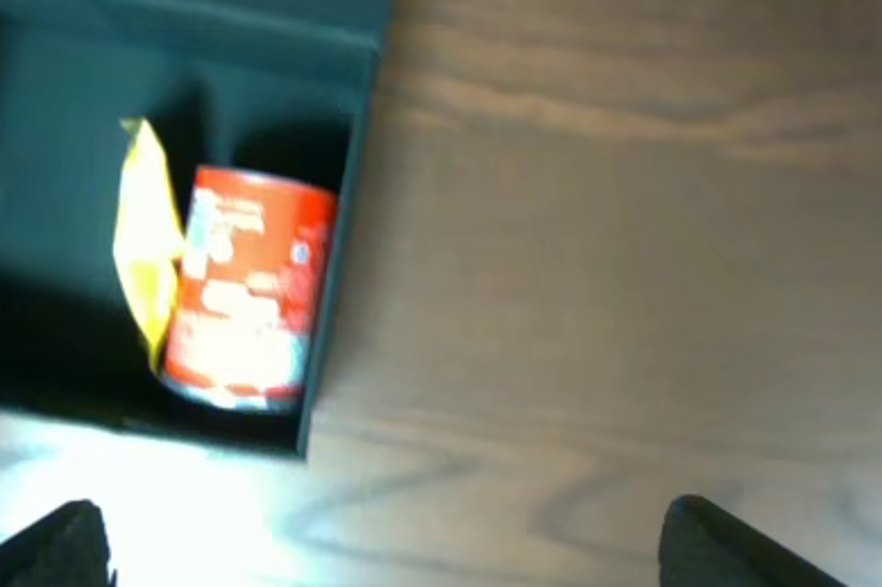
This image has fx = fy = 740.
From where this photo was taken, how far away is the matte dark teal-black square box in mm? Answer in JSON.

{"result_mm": 298}

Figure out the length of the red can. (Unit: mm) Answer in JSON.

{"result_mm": 103}

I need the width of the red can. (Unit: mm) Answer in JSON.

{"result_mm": 62}

